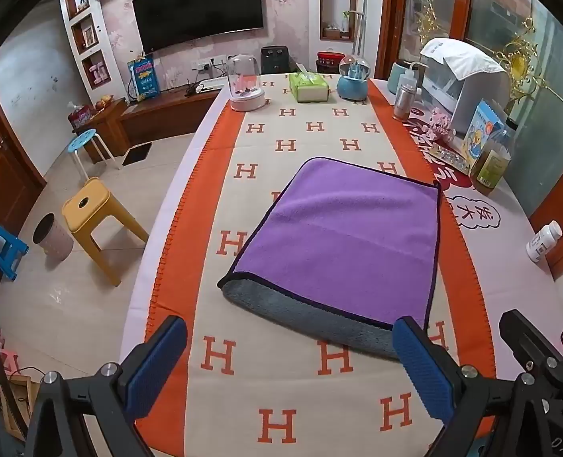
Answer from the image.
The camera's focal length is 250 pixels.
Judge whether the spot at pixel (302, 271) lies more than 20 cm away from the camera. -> yes
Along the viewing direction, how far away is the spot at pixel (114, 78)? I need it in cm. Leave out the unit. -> 167.4
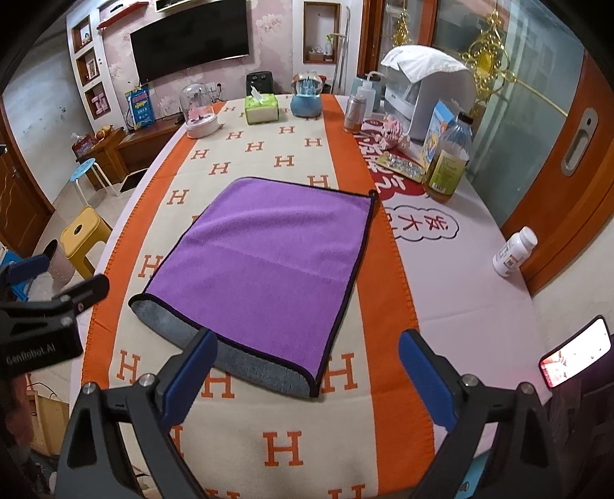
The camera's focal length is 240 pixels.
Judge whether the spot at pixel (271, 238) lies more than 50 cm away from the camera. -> no
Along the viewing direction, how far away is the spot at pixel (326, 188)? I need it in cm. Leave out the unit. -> 42.4
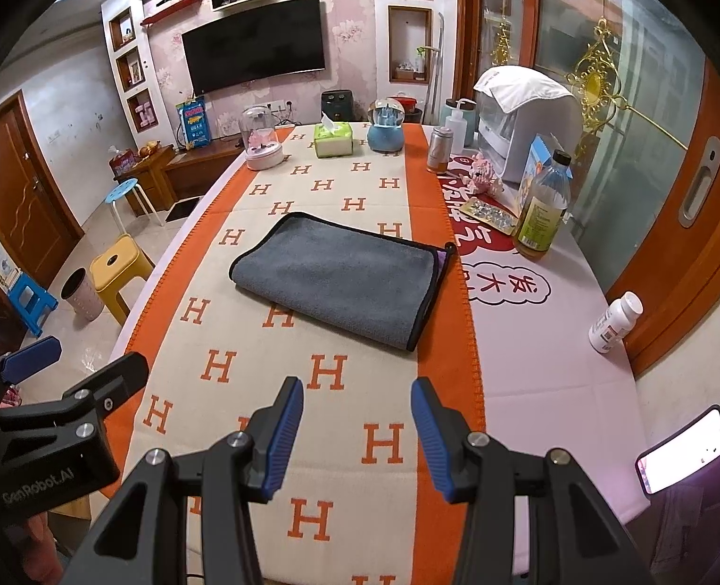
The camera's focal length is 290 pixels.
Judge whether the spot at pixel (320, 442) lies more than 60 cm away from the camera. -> no
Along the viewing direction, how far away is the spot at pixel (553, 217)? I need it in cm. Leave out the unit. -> 37.9
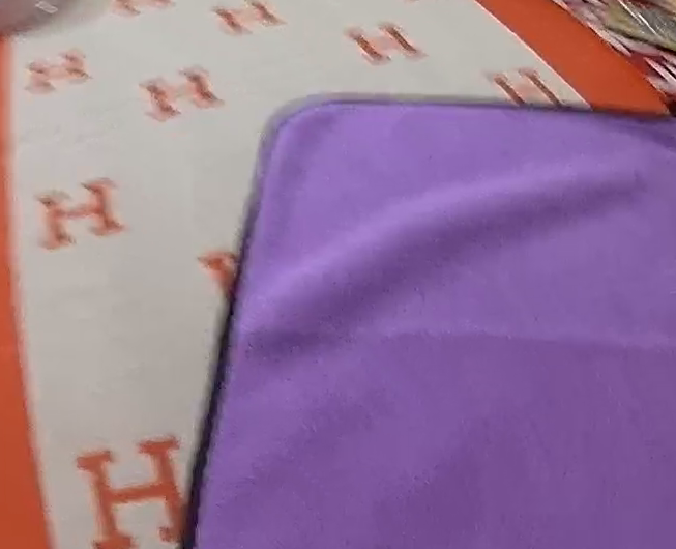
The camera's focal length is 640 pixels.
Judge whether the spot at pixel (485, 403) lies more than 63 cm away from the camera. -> no
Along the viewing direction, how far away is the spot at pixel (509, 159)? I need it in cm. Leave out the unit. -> 35.9
